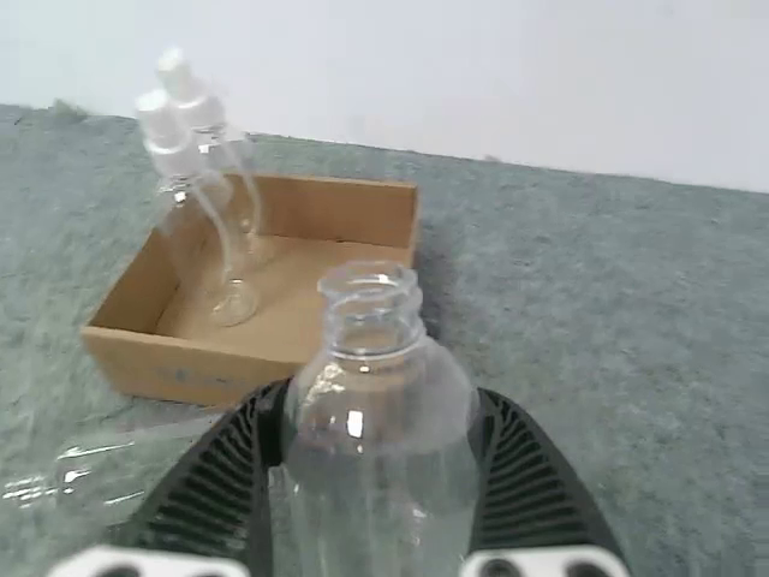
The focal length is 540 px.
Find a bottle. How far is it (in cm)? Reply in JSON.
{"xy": [380, 438], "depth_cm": 11.0}
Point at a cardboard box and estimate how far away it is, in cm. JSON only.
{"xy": [156, 345], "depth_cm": 29.3}
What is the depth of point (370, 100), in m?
0.520
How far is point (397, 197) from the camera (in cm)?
40.9
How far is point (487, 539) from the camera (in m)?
0.084
